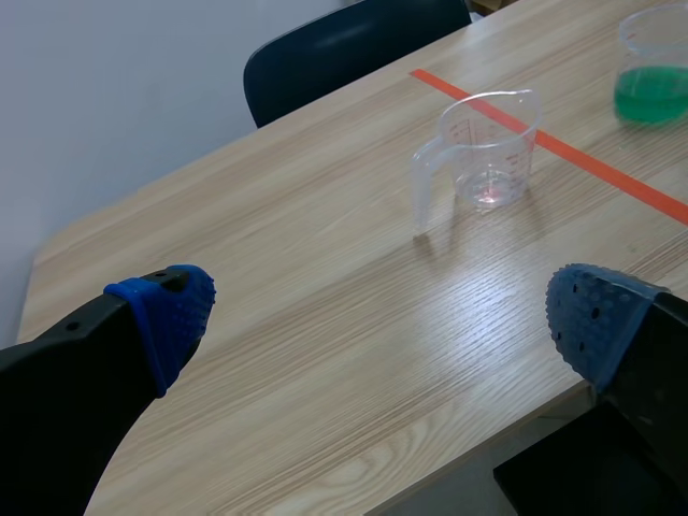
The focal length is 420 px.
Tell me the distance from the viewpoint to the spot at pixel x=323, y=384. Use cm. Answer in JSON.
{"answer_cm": 34.8}

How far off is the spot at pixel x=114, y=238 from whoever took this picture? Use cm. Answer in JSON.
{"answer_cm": 59.8}

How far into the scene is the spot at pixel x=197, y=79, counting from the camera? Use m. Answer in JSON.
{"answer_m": 0.976}

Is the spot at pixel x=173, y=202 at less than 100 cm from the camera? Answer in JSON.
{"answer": true}

